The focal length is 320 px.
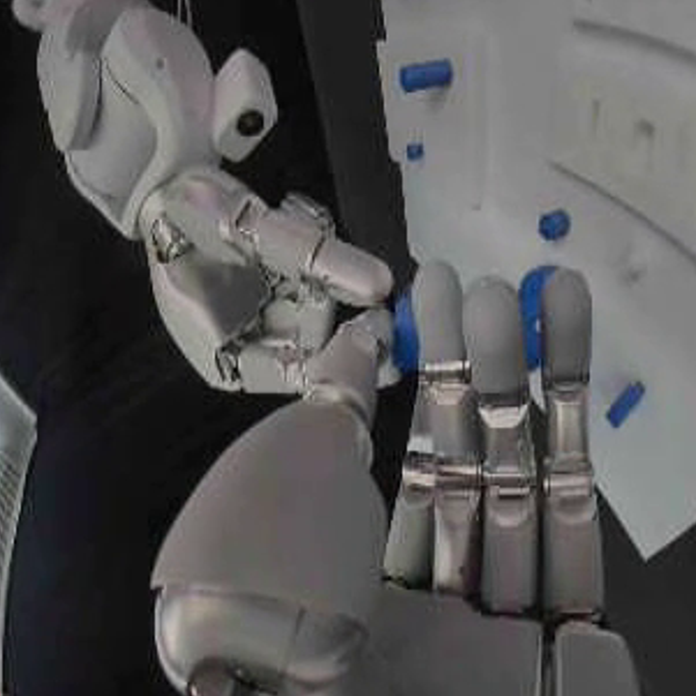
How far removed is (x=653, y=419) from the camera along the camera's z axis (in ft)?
0.43

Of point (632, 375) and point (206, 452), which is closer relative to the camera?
point (632, 375)

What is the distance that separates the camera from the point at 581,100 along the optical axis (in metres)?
0.12

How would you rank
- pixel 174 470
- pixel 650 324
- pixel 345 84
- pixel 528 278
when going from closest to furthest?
pixel 650 324
pixel 528 278
pixel 345 84
pixel 174 470

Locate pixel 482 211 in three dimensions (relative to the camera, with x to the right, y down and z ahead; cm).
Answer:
(10.7, -9.2, 23.7)

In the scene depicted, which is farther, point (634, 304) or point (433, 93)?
point (433, 93)

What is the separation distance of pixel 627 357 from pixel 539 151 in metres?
0.11

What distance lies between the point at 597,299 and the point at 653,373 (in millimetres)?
50

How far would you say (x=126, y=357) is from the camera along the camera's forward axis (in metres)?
1.35

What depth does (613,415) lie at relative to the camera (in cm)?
13.4

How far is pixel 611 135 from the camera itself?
0.353 feet

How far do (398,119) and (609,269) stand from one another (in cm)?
22.7

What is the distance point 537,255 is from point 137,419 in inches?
50.64

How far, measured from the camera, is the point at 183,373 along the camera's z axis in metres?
1.13

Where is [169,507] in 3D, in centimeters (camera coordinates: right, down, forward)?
(-51.9, 34.6, 77.6)

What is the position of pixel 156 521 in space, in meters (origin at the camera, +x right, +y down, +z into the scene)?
(-0.564, 0.377, 0.759)

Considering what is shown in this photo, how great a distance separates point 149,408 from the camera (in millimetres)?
1067

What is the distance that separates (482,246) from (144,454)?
1.11m

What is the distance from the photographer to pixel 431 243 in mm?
339

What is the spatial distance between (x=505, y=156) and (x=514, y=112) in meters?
0.03

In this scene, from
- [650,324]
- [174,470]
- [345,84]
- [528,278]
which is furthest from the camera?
[174,470]

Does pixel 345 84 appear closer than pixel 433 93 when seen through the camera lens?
No

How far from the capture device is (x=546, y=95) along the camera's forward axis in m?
0.14
